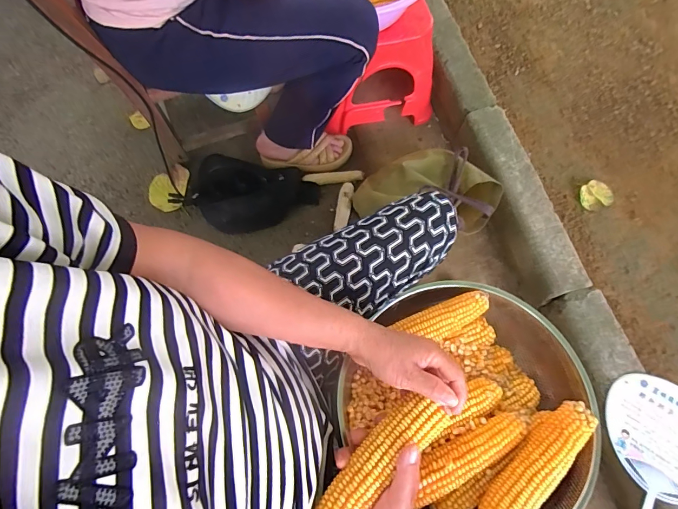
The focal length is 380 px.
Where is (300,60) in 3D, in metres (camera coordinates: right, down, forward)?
(-0.070, -0.351, 0.679)

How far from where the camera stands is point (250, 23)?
63.0 centimetres

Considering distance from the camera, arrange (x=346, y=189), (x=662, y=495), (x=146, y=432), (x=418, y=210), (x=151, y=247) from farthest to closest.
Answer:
1. (x=346, y=189)
2. (x=662, y=495)
3. (x=418, y=210)
4. (x=151, y=247)
5. (x=146, y=432)

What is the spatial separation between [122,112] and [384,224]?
98.5 cm

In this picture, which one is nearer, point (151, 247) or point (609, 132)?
point (151, 247)

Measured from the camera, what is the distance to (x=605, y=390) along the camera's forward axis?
720 mm

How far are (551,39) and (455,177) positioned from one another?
2.254ft

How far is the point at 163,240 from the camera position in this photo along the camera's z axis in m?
0.334

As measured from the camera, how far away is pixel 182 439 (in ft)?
0.787

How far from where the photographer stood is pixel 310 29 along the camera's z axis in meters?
0.637

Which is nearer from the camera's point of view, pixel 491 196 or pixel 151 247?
pixel 151 247

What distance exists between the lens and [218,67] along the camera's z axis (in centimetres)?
68.1

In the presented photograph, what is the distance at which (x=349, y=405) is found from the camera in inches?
19.17

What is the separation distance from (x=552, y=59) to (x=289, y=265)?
3.709 ft

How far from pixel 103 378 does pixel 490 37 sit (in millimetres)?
1364

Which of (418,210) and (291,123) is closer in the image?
(418,210)

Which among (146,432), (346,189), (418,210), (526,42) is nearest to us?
(146,432)

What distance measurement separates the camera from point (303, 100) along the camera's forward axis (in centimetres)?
78.6

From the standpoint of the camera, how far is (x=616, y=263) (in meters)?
0.907

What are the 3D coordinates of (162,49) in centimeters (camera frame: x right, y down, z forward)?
(-30.3, -35.1, 64.3)

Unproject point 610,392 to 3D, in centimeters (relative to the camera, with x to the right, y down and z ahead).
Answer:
(51.6, 26.2, 71.6)

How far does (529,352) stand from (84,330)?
0.535 meters

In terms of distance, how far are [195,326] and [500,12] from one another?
139.3cm
